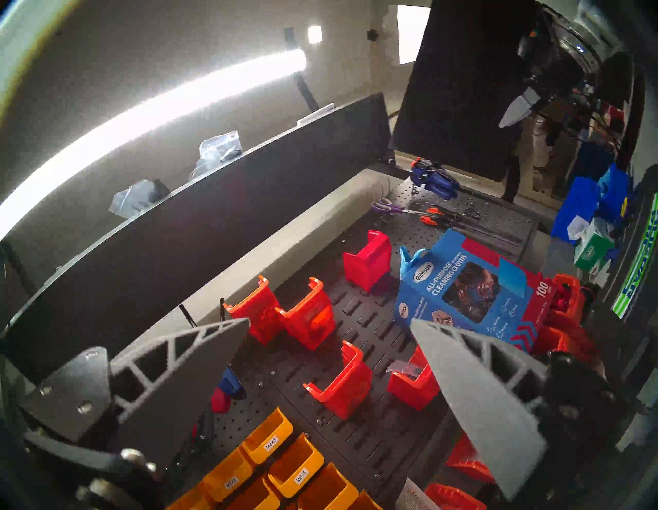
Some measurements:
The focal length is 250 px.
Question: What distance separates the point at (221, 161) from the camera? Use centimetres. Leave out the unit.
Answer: 64.6

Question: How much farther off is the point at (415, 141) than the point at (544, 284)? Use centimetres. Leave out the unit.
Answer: 36.8

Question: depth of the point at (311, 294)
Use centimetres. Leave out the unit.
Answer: 50.2

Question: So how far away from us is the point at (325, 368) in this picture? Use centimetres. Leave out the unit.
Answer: 55.5

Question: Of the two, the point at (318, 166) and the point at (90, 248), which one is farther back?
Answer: point at (318, 166)

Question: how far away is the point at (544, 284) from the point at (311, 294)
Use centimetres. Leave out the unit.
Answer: 44.4

